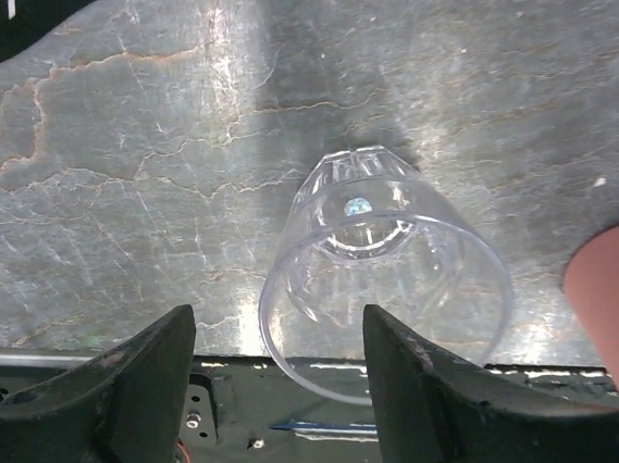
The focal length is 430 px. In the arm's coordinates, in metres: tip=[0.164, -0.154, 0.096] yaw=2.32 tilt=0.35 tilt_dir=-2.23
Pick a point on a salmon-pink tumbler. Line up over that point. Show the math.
Salmon-pink tumbler: at (594, 279)
Where the gripper would land: (287, 215)
Gap right in the picture ≈ 0.151 m
Gap up in the picture ≈ -0.020 m
Picture right, in the arm's axes = (cos(yaw), sin(yaw)) = (cos(2.32), sin(2.32)) = (-0.681, 0.732)
Picture up, in the arm's axes = (-sin(yaw), cos(yaw)) = (-0.732, -0.681)
Move = gap right * picture right + gap up * picture up = 0.151 * (-0.681, 0.732) + (-0.020) * (-0.732, -0.681) = (-0.088, 0.124) m
New position = tip + move = (0.164, -0.154) + (-0.088, 0.124) = (0.076, -0.030) m
Distance to move = sqrt((-0.088)^2 + 0.124^2) = 0.152 m
Lined up to begin with (within 0.02 m)? 0.152 >= 0.02, so no
